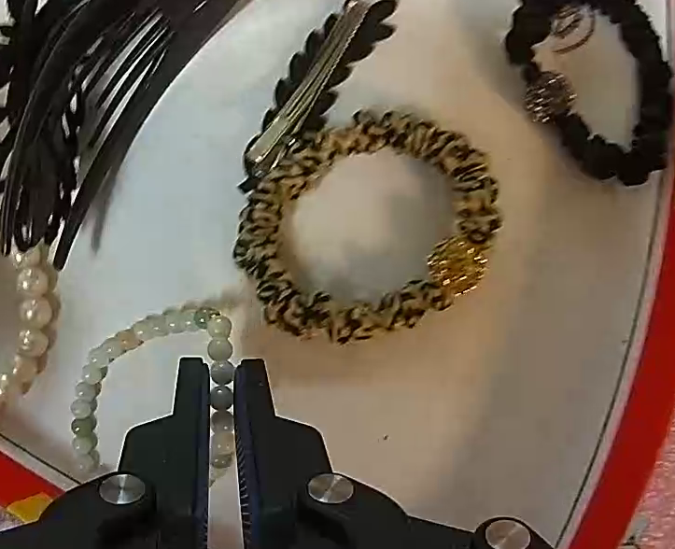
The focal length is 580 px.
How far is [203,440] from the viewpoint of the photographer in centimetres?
9.3

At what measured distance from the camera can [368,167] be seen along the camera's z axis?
0.15 metres

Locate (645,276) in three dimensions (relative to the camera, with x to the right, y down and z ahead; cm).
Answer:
(8.1, 0.2, 13.4)

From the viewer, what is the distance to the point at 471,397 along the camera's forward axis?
138 millimetres

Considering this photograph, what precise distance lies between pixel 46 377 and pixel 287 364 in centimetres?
7.5

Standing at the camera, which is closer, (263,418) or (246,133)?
(263,418)

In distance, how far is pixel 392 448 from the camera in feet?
0.46

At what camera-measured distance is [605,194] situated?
138mm

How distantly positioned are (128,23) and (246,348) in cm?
9.2

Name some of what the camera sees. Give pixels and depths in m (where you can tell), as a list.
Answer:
- pale green bead bracelet [128, 339]
- leopard scrunchie [361, 225]: 0.145 m
- black scrunchie [596, 66]: 0.142 m

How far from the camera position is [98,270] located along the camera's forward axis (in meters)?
0.16

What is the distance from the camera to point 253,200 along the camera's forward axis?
0.14 meters

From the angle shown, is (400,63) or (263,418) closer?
(263,418)

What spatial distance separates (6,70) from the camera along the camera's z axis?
129 mm

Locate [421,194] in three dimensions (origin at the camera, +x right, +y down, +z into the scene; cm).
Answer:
(2.2, -2.0, 14.4)

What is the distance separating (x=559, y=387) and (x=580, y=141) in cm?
6.0

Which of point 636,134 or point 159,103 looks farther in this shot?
point 159,103

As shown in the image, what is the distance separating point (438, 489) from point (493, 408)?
0.02m
